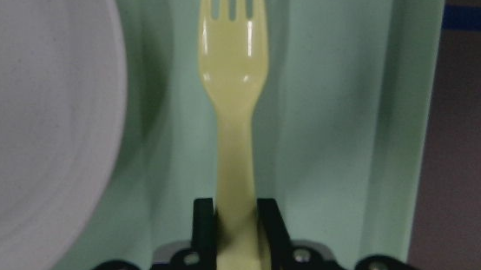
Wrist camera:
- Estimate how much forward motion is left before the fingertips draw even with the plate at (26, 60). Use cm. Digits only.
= 1.7
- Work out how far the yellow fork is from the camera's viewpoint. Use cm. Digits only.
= 16.1
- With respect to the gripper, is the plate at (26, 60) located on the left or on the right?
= left
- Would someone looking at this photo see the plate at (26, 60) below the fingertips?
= no
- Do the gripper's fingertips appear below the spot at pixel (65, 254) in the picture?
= no
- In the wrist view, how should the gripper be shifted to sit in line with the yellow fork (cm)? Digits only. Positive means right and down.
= [-0.1, -7.2]
